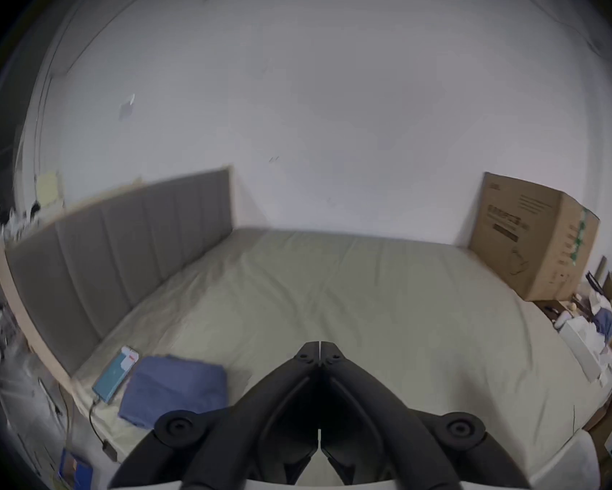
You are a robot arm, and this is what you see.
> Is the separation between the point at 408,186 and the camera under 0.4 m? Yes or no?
No
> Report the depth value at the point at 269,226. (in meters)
1.25 m
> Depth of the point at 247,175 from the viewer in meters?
1.15 m
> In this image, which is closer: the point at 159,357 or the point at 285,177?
The point at 159,357
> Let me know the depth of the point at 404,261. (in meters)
0.85 m
